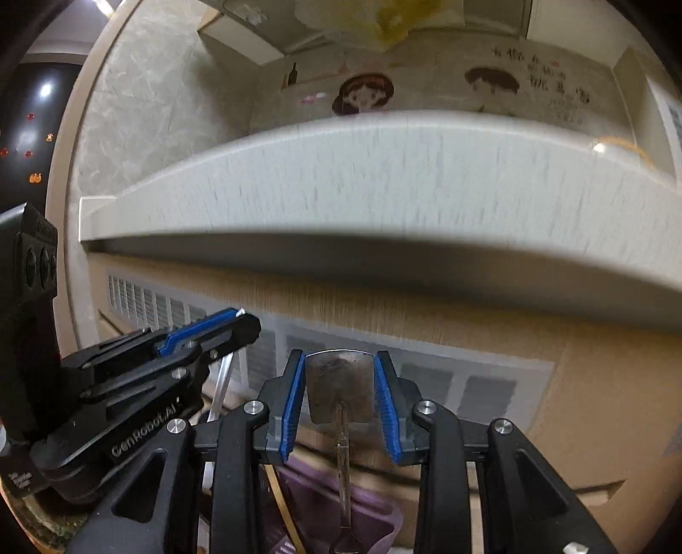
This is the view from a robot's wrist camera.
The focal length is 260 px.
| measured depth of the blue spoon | Not in this picture. |
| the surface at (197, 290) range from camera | 192 mm. |
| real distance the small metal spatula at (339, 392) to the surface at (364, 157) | 110 mm. |
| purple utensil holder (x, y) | (366, 507) |
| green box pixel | Green box not visible. |
